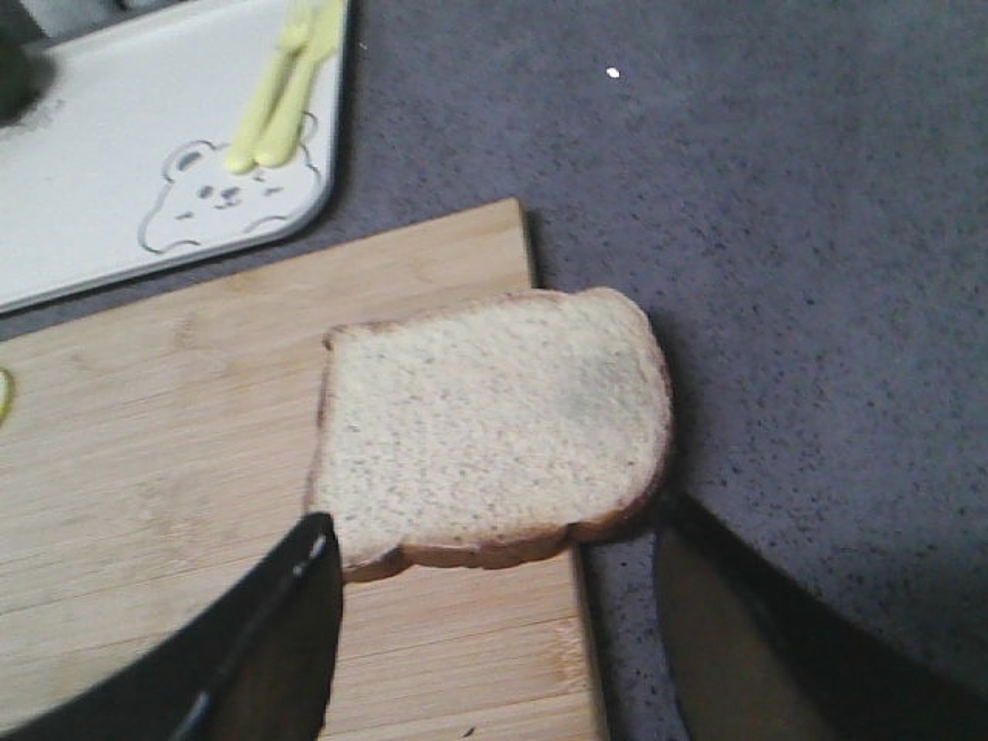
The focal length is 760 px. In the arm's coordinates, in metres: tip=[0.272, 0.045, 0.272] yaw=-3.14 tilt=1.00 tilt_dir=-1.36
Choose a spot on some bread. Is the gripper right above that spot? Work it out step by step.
Bread: at (496, 428)
Going straight down, the gripper lands at: (670, 727)
Offset right in the image ~ -0.044 m
Offset up in the image ~ 0.096 m
Image right, in the arm's axes = (cos(yaw), sin(yaw)) = (cos(-3.14), sin(-3.14)) = (-1.000, -0.002)
Image up, in the arm's axes = (-sin(yaw), cos(yaw)) = (0.002, -1.000)
Move = offset right * image right + offset up * image up = -0.044 * (-1.000, -0.002) + 0.096 * (0.002, -1.000) = (0.044, -0.096) m
Goal = tip + move = (0.272, 0.045) + (0.044, -0.096) = (0.316, -0.051) m
Distance to move = sqrt(0.044**2 + (-0.096)**2) = 0.106 m
Lined up (within 0.02 m)? 0.106 >= 0.02, so no
